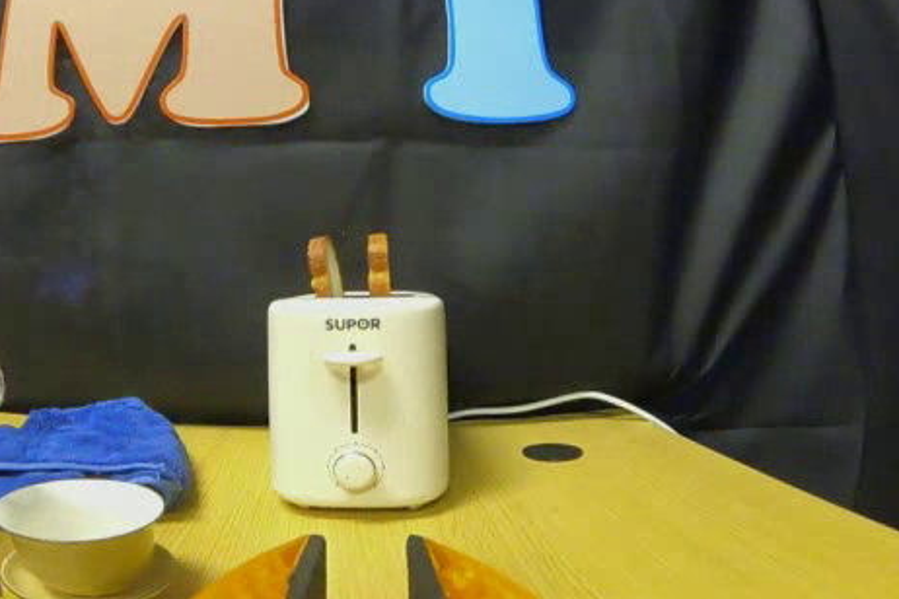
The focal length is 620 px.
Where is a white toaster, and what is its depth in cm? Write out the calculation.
Pixel: (359, 347)
Endpoints: (270, 402), (447, 399)
Apparent size = √((447 - 270)² + (402 - 399)²) = 177 px
Real size ≈ 12.6 cm
Depth = focal length · real size / apparent size = 620 · 12.6 / 177 = 44.1 cm
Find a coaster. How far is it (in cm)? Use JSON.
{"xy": [22, 580], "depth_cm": 24.9}
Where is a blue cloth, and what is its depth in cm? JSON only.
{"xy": [107, 438], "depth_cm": 46.2}
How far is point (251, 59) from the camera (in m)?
0.62
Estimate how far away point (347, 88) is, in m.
0.63
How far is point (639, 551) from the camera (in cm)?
31.8
